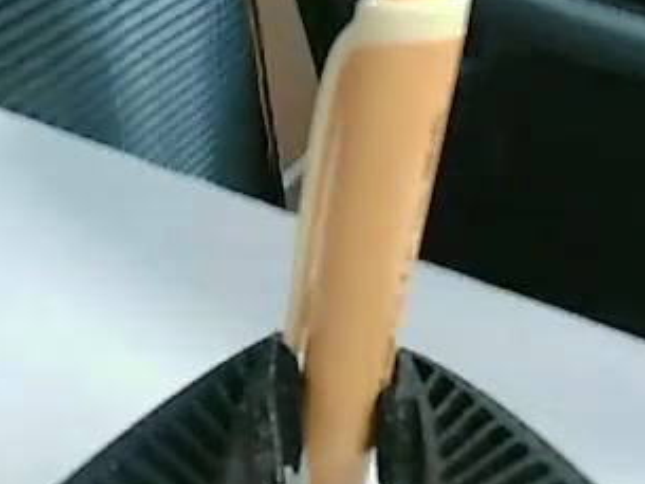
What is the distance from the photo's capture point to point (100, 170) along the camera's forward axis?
0.60 m

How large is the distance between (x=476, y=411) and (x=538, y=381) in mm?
369

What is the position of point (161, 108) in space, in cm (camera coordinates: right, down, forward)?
(-20.7, -17.2, 124.6)

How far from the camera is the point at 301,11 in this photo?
0.57 meters

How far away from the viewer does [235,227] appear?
556 millimetres

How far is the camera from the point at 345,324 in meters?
0.13

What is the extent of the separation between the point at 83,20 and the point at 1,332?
2.155 ft

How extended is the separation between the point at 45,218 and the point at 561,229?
1.004 feet

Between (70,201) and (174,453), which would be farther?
(70,201)

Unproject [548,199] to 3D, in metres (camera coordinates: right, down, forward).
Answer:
(0.137, -0.026, 0.568)

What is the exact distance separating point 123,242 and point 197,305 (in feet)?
0.23

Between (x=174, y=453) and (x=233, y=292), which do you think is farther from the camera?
(x=233, y=292)

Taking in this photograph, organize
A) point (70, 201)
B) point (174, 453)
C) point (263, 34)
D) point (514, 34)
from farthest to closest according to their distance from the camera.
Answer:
point (263, 34) → point (70, 201) → point (514, 34) → point (174, 453)

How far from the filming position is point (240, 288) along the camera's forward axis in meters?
0.52

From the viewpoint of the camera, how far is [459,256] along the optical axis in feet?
2.10

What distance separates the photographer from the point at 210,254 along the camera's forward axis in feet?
1.77

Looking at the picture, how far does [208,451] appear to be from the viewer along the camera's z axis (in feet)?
0.36

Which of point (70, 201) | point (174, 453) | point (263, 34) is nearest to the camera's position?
point (174, 453)

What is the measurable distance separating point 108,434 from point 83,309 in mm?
83

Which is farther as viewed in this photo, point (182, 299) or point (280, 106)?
point (280, 106)

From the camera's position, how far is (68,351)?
48.4cm

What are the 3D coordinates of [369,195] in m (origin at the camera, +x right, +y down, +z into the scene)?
(0.006, -0.006, 0.117)

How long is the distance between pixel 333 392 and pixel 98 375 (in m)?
0.36
